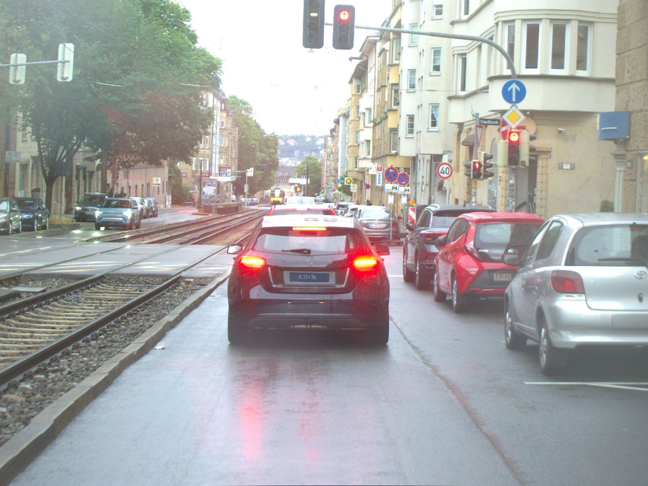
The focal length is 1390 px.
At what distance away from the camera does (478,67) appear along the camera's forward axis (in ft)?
192

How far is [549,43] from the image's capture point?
163 ft

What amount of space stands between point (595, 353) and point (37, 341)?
6.64 m

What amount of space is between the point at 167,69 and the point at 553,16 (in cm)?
3049

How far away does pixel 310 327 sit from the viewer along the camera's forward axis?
1469 centimetres

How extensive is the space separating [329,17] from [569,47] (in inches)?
757

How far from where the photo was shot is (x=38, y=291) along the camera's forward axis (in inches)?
884

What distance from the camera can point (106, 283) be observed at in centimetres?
2587

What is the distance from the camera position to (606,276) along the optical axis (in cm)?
1234

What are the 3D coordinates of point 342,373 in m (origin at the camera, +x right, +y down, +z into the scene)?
(0.16, 1.15, 12.35)

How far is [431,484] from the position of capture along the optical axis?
24.7 feet

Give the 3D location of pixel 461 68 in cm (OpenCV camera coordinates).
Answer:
(669, -840, 6727)

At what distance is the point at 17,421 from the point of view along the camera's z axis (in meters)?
9.33

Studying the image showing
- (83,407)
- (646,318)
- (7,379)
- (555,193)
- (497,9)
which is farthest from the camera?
(497,9)

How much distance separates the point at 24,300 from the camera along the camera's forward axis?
69.5ft

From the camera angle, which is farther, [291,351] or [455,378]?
[291,351]

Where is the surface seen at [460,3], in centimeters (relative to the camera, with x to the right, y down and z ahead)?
(663, -1153, 6718)

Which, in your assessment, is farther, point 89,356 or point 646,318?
point 89,356

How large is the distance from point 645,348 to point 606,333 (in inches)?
16.7

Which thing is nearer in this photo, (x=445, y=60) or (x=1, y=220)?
(x=1, y=220)

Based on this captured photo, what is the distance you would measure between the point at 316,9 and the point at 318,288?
18.8 meters

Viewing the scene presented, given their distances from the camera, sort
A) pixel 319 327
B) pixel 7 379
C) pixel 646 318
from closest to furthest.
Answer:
pixel 7 379
pixel 646 318
pixel 319 327

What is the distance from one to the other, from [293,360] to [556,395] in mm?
2900
